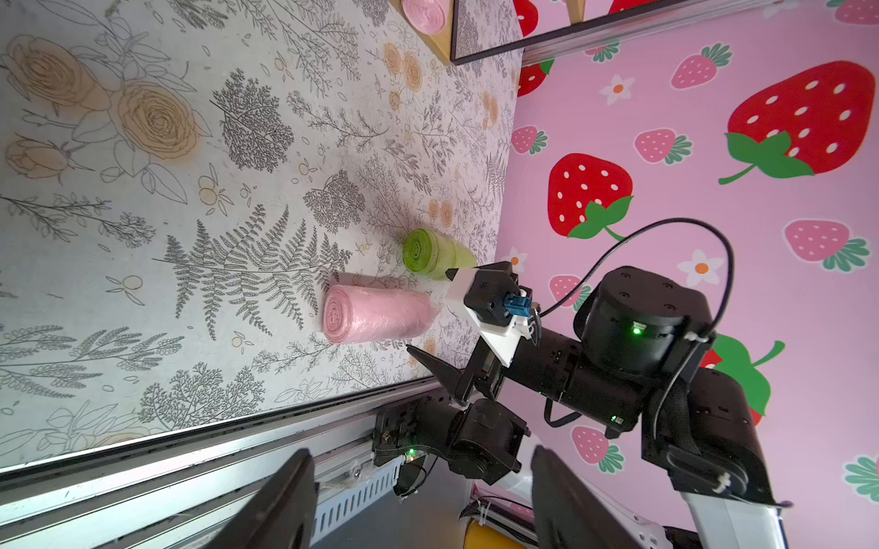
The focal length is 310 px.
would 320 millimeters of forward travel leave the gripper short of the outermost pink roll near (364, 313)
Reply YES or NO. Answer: NO
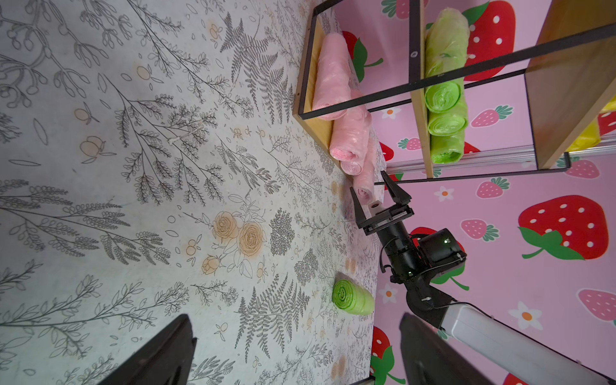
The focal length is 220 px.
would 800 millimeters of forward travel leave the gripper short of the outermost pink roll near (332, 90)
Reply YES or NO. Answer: NO
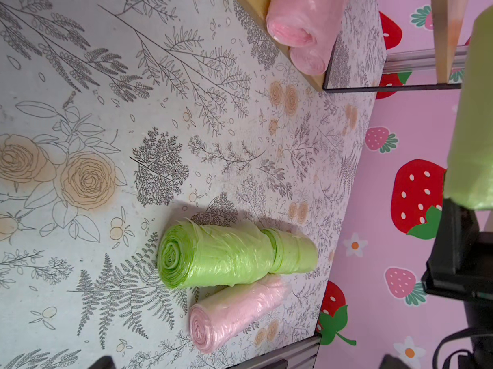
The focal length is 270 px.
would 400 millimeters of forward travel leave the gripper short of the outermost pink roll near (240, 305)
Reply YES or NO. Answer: NO
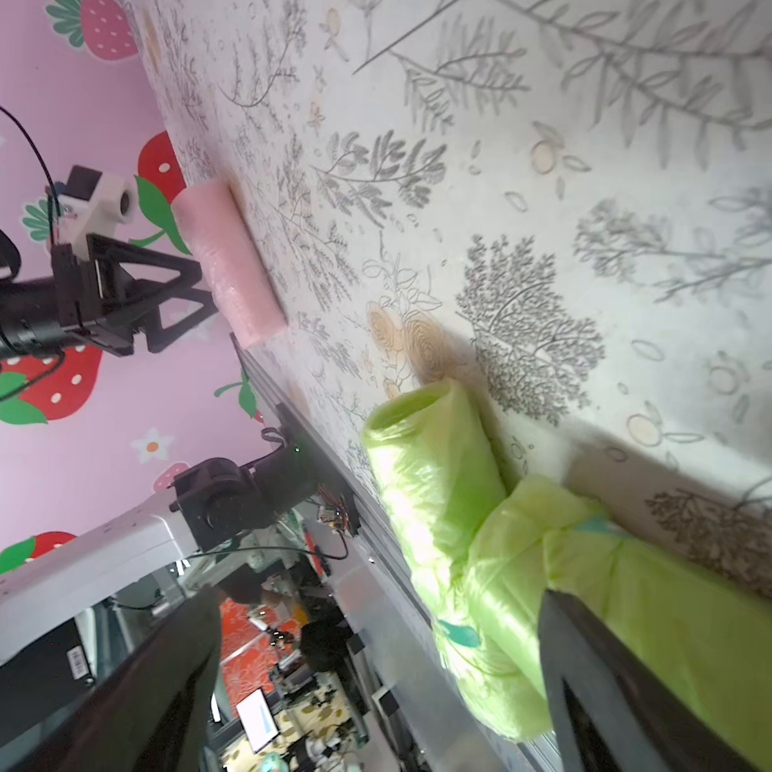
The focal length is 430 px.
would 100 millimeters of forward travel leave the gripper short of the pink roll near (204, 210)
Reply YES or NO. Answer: YES
